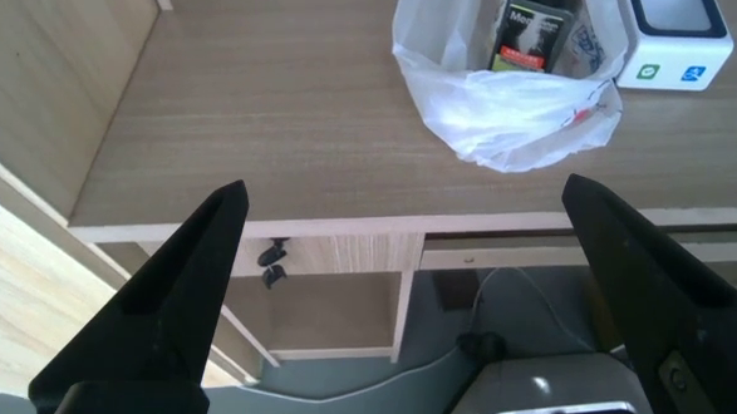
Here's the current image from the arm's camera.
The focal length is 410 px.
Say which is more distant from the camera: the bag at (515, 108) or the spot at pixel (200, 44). Farther: the spot at pixel (200, 44)
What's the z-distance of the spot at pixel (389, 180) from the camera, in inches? I'd say 15.1 in.
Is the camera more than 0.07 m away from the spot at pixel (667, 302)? yes
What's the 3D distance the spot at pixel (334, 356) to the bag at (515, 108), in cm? Looks like 78.5 cm.
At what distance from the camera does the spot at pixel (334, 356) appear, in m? About 0.966 m from the camera.
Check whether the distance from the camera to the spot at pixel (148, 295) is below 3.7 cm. no
